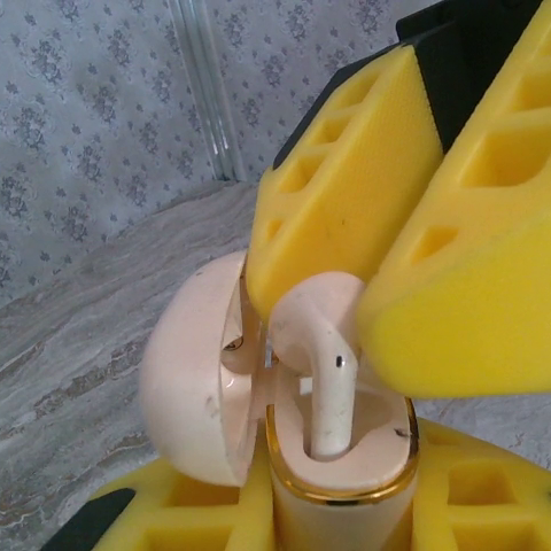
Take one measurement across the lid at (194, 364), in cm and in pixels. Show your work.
True size ≈ 1.7 cm
Opposite edges: (144, 359), (254, 370)
Apparent size = sqrt((254 - 144)^2 + (370 - 359)^2) = 111 px
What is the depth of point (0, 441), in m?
0.341
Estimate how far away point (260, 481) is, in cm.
6.7
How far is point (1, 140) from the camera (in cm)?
51.9
